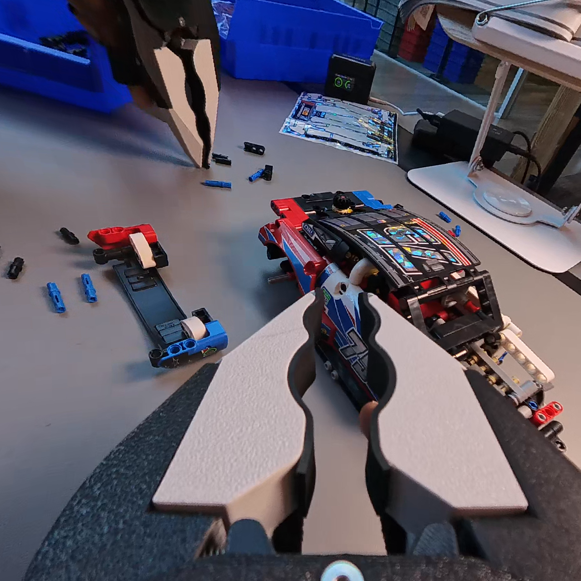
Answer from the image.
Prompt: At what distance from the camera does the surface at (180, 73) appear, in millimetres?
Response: Roughly 348 mm from the viewpoint.

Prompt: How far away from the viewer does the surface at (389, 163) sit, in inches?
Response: Close to 19.5 in.

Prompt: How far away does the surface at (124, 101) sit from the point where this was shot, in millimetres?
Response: Estimated at 486 mm.

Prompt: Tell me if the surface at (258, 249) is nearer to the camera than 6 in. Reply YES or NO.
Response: NO

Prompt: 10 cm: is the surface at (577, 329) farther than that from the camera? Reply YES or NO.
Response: YES

